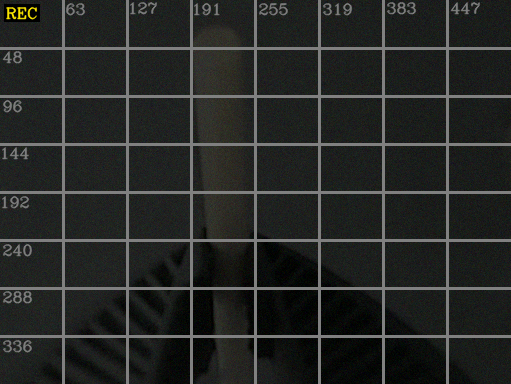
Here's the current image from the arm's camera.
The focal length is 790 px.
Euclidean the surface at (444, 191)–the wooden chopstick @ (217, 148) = 254 mm
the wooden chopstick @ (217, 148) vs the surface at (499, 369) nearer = The wooden chopstick @ (217, 148)
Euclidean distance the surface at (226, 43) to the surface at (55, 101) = 314 mm
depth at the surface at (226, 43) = 101 mm
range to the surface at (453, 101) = 357 mm
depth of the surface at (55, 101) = 399 mm
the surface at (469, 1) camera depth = 367 mm
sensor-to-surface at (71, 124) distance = 394 mm
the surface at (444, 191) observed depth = 349 mm
